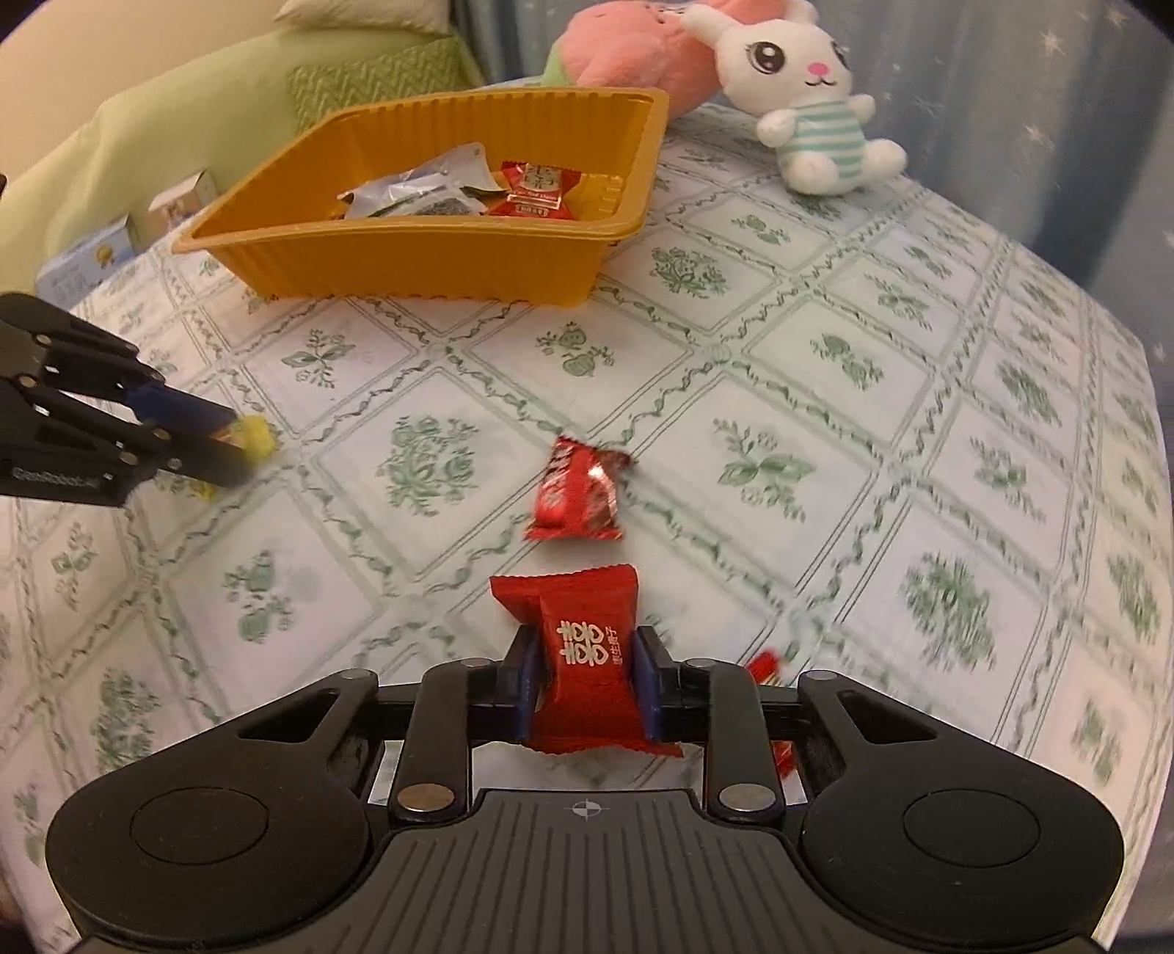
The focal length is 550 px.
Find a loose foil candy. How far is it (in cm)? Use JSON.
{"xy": [579, 492], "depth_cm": 18.6}
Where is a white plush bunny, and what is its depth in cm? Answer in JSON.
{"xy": [807, 96], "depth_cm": 29.7}
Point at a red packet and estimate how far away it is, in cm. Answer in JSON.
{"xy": [579, 652], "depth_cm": 12.5}
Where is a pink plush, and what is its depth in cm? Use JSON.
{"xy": [624, 44], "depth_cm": 30.5}
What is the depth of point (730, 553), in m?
0.192
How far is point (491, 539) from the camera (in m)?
0.196
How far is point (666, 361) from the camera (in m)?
0.244
